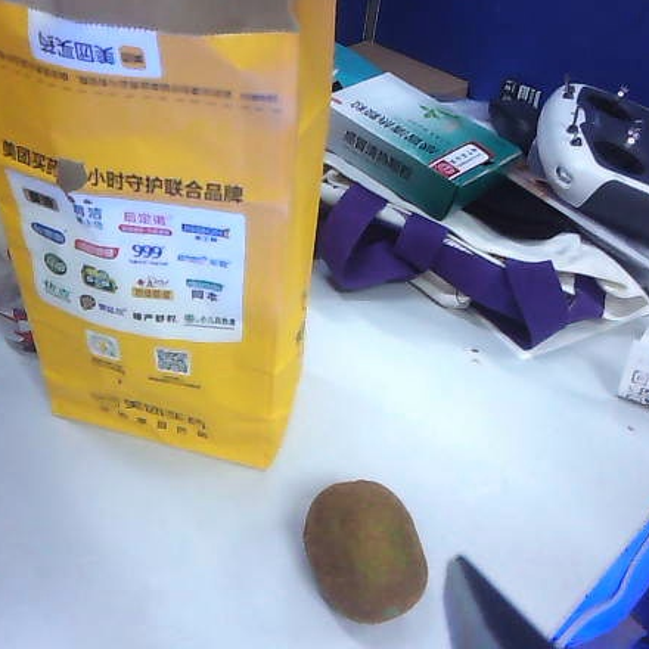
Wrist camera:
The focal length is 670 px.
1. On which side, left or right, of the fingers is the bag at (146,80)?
left
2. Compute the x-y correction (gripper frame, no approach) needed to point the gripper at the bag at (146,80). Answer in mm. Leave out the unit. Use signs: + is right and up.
(-33, 28)
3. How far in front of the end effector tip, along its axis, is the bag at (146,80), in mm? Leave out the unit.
197
